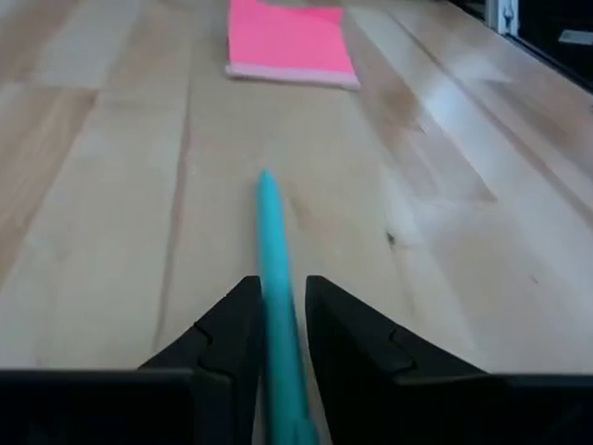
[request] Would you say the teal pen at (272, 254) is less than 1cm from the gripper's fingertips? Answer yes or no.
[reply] no
